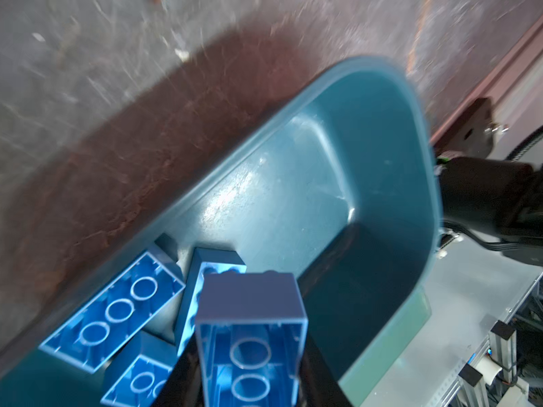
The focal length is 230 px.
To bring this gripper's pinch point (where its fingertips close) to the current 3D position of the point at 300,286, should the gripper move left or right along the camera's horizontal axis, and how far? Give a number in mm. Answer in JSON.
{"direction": "right", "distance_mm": 35}

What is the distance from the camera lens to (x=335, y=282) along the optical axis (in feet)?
0.667

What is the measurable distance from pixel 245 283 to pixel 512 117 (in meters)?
0.415

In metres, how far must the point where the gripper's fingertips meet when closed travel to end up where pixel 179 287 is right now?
0.055

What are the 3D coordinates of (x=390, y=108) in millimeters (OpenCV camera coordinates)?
(62, -47, 128)

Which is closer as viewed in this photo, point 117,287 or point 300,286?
point 117,287

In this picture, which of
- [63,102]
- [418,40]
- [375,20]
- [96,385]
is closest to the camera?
[63,102]

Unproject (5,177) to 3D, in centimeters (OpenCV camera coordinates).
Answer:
(-12.6, -1.1, 9.6)

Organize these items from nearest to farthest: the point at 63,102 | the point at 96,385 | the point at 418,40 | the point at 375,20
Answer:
the point at 63,102 → the point at 96,385 → the point at 375,20 → the point at 418,40

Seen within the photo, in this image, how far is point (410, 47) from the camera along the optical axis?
204 millimetres

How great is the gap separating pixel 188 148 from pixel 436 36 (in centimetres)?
23.6

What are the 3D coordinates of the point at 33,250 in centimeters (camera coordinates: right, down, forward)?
(-12.5, 2.3, 10.8)

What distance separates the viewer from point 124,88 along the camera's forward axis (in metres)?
0.111

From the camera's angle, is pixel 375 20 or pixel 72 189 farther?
pixel 375 20

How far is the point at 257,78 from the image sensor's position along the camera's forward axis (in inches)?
5.69

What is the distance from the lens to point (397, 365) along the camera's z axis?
35.5cm

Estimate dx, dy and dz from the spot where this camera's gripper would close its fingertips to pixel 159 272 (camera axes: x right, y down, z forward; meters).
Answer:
(-0.054, -0.014, 0.031)

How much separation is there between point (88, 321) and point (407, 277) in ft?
0.678

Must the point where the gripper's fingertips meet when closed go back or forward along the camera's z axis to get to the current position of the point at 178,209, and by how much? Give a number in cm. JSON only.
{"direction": "back", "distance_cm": 1.9}

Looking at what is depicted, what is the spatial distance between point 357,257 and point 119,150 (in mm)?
193

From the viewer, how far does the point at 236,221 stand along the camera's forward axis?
162 mm

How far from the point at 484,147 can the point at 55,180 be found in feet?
1.305

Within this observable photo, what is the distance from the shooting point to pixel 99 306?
4.43 inches

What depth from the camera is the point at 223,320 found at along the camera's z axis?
65 millimetres

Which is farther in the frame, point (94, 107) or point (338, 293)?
point (338, 293)

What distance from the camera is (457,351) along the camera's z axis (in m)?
0.469

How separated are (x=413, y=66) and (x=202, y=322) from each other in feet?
0.822
